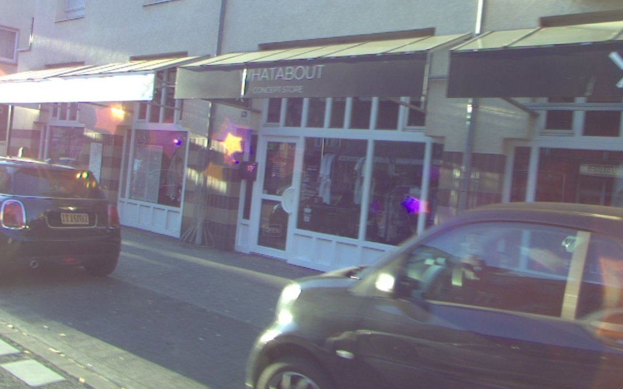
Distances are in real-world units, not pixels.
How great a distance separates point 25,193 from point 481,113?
19.0 ft

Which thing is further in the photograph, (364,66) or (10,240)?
(364,66)

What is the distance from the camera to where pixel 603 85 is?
17.9 ft

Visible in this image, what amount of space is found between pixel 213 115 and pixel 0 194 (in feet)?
14.1

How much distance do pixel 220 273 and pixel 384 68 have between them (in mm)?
3966

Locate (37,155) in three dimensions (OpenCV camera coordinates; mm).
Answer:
(-7624, -1063, 15123)

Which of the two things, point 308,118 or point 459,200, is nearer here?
point 459,200

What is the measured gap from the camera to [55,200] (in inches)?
293

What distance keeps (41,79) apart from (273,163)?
7006mm

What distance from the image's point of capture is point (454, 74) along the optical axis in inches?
248

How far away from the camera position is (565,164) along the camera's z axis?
35.5ft

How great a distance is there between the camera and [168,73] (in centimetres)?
985

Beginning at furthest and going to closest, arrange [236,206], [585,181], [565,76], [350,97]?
[585,181] > [236,206] > [350,97] > [565,76]

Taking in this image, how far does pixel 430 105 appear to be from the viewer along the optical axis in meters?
7.90

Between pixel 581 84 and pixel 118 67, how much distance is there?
10.3 meters

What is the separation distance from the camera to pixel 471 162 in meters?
7.42

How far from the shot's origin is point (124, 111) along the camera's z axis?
40.5 ft

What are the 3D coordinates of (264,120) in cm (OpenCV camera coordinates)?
(-87, -132, 1019)

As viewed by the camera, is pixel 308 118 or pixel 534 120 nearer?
pixel 534 120

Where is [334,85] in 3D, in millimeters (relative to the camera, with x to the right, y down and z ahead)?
(297, -1382, 7257)

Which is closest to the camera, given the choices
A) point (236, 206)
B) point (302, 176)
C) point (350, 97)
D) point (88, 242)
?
point (88, 242)

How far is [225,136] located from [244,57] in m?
1.48

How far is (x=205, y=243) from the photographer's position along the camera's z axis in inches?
416
